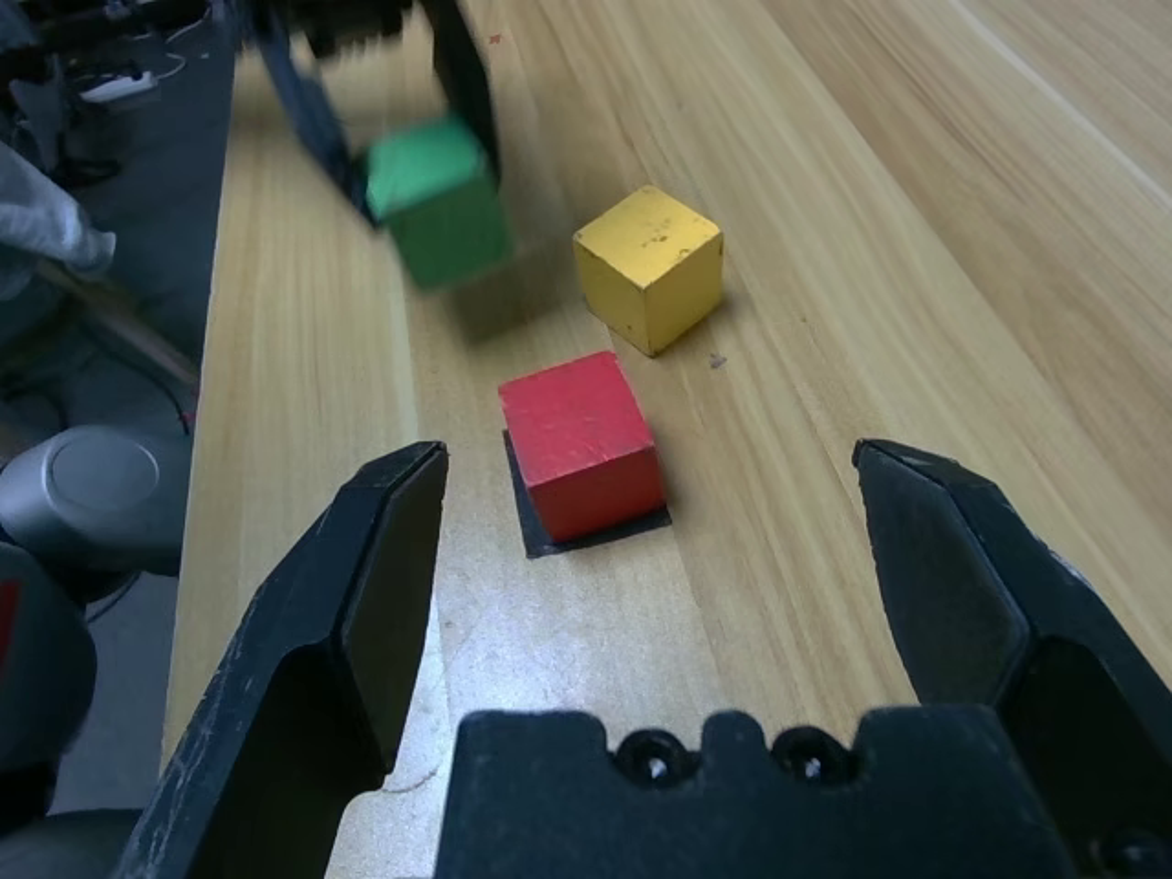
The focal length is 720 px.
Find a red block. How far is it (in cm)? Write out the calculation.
Pixel: (577, 444)
Edge pixels: (556, 365), (610, 527)
Size in pixels = sqrt((610 - 556)**2 + (527 - 365)**2) = 171 px
Actual size ~ 5.5 cm
Depth = focal length * actual size / size in pixels = 720 * 5.5 / 171 = 23.2 cm
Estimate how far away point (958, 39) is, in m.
0.360
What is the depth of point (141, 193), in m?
1.852
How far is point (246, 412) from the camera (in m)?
0.286
